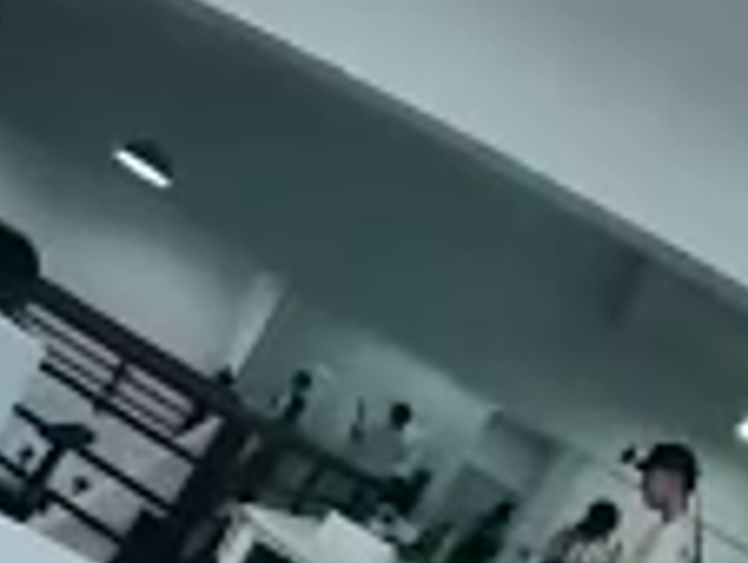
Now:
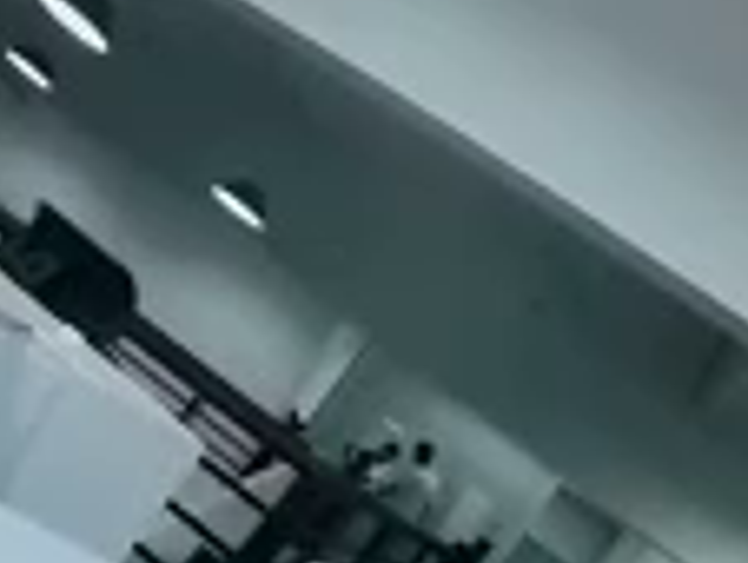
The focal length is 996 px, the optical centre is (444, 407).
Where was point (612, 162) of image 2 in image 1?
[496, 87]
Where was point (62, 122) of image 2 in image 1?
out of view
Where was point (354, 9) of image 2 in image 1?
out of view
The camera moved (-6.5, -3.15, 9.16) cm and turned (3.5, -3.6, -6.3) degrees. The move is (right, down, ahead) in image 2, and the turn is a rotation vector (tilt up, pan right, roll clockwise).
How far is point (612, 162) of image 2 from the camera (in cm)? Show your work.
Match in image 1: (496, 87)
Lens distortion: too large to triangulate
Depth by eye ≈ 321.5 cm
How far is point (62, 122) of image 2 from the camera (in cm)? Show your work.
Match in image 1: out of view, so can't triangulate
Depth by eye ≈ 476.8 cm
